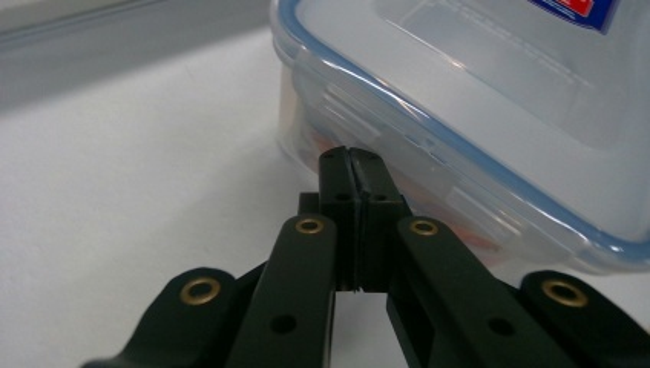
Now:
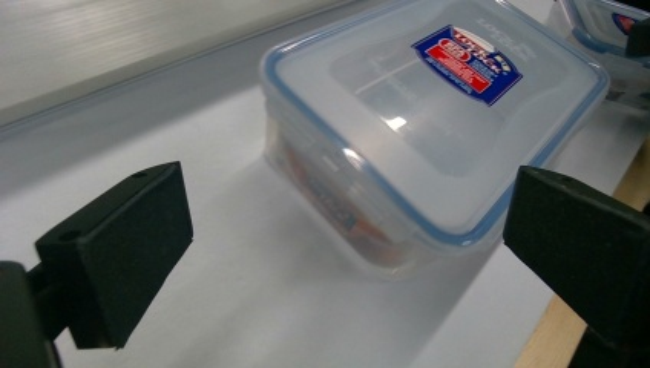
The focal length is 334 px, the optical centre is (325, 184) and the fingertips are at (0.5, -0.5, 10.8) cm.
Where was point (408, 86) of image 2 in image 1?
[484, 14]
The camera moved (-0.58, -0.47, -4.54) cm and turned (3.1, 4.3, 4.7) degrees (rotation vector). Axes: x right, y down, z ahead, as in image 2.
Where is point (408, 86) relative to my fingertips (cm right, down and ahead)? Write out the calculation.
Same point in image 1: (484, 14)
Lens distortion: small
With the camera's turn undone = (484, 14) rotated by (-3.1, -4.3, -4.7) degrees = (438, 30)
Disparity in y = 30 - 86 = -56 px
Pixels from centre = 30 - 184 = -154 px
Depth = (focal length * move down - pixels from centre * move ahead) / disparity = (334 * (-0.47) - (-154) * (-4.54)) / (-56) = (-156.98 - 699.16) / (-56) = -856.14 / (-56) = 15.3 cm
Right of the camera = (x - centre x) * depth / focal length = (408 - 325) * 15.3 / 334 = 3.8 cm
Down from the camera = (y - centre y) * depth / focal length = (86 - 184) * 15.3 / 334 = -4.5 cm
Offset = (right, down, depth) - fingertips = (3.8, -4.5, 15.3) - (0.5, -0.5, 10.8) = (3.3, -4.0, 4.5) cm
Would closing now pinch that exact spot? no
